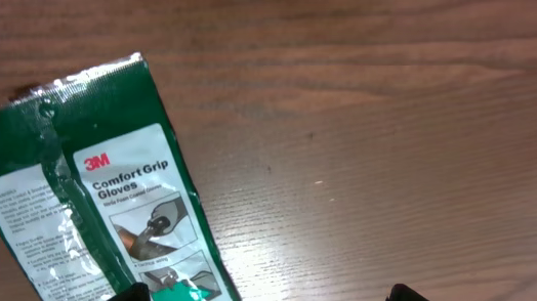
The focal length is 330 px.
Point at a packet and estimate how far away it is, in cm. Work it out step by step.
Position in the image: (69, 160)
Edges: (26, 275), (200, 205)
Size in the image = sqrt((200 - 26)**2 + (275 - 205)**2) = 188 px
Physical size ~ 13.4 cm
Depth = focal length * physical size / size in the image = 330 * 13.4 / 188 = 23.5 cm
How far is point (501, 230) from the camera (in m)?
0.277
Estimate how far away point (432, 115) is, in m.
0.243
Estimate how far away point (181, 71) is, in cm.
21.7
